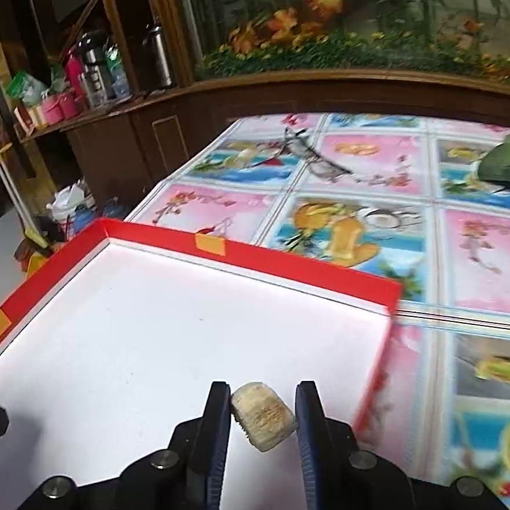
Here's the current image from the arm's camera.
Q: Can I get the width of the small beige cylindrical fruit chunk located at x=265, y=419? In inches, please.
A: 0.6 in
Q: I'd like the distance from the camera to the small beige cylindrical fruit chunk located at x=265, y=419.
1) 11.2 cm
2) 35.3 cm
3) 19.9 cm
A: 1
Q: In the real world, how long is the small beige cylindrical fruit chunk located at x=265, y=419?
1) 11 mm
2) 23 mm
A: 2
